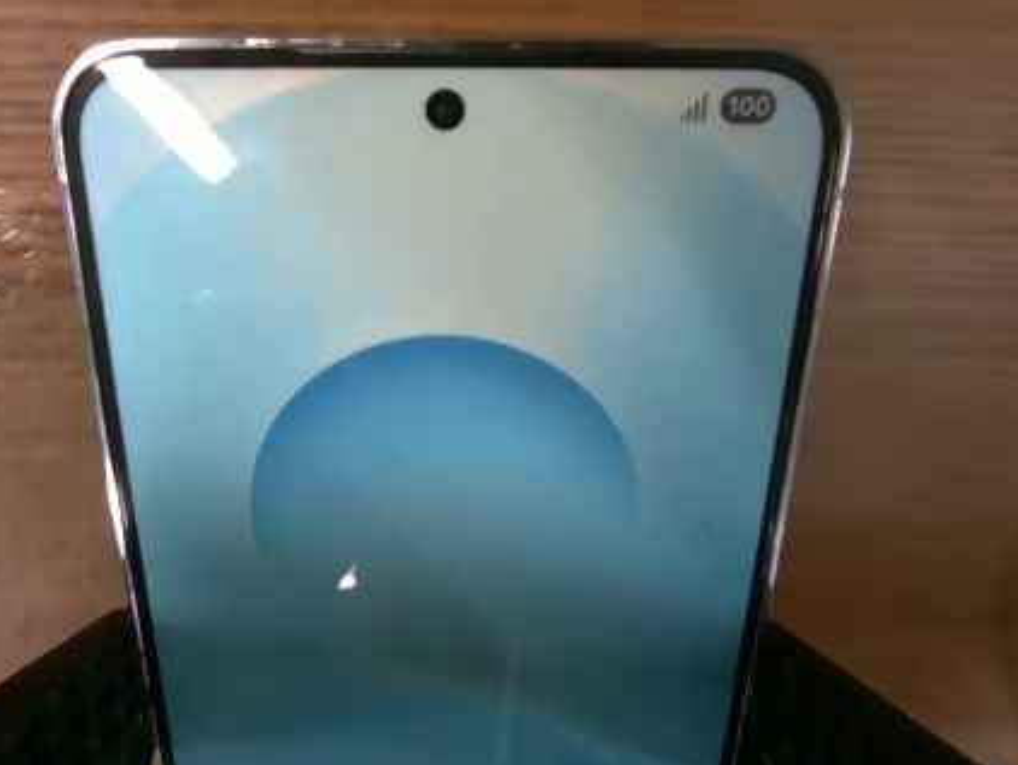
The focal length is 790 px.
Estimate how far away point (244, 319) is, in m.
0.080
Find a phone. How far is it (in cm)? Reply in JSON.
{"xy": [452, 254], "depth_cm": 7.8}
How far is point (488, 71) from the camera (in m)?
0.072
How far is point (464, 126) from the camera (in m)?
0.074
